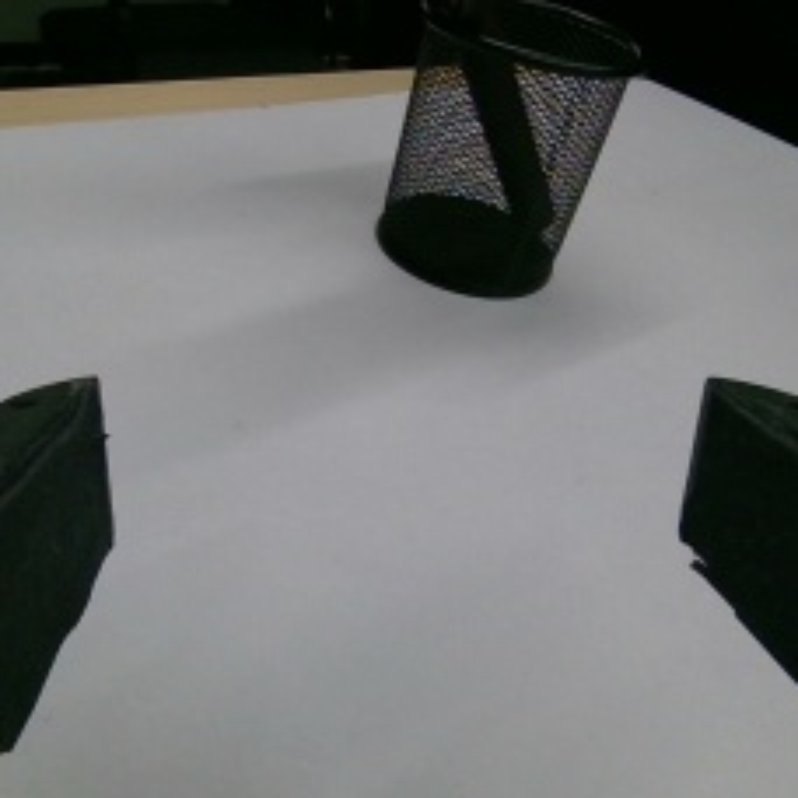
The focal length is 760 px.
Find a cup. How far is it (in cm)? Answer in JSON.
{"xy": [509, 145], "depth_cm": 28.2}
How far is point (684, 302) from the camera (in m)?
0.36
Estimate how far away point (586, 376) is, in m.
0.30
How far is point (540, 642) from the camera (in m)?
0.20
